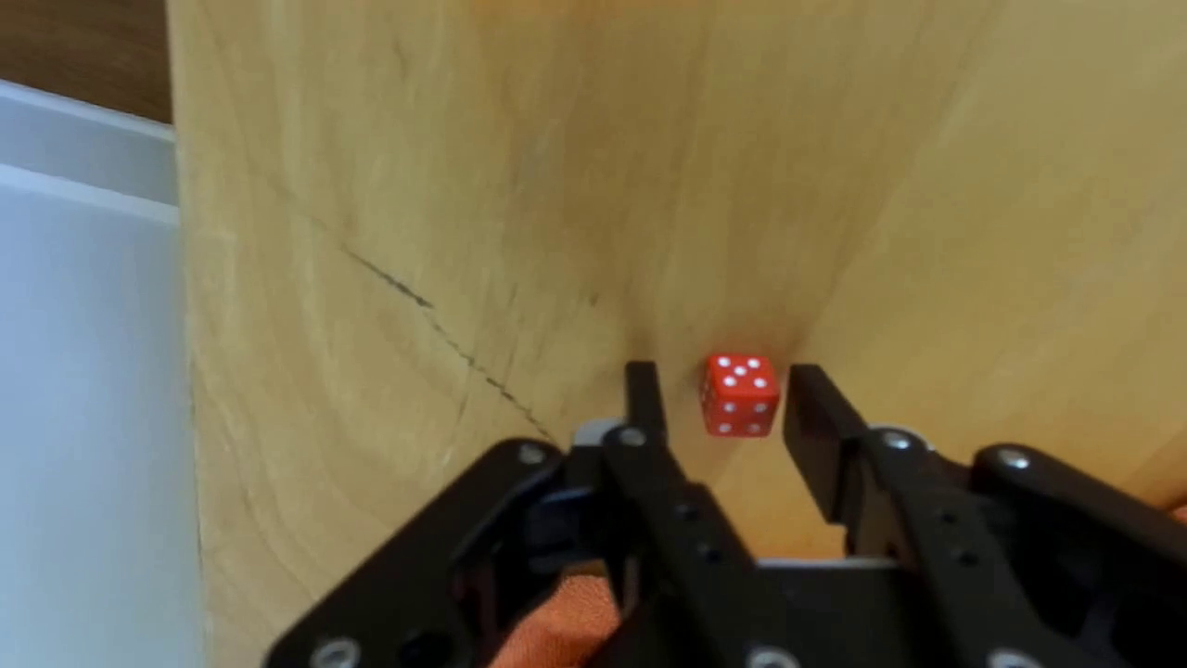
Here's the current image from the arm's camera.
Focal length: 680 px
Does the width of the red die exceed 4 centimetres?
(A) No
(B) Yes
A
